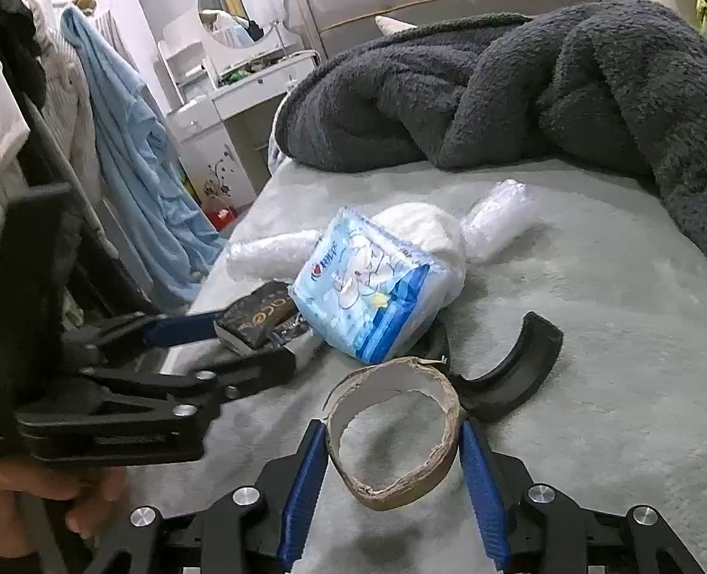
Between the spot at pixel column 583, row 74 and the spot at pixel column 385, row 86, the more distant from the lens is the spot at pixel column 385, row 86.
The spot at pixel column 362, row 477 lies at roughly 12.7 cm from the camera.
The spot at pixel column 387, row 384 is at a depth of 13.5 cm.
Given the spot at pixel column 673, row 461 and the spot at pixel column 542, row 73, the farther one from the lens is the spot at pixel column 542, row 73.
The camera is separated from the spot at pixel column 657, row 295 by 14.0 cm.
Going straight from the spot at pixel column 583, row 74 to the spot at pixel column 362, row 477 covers 30.1 cm.
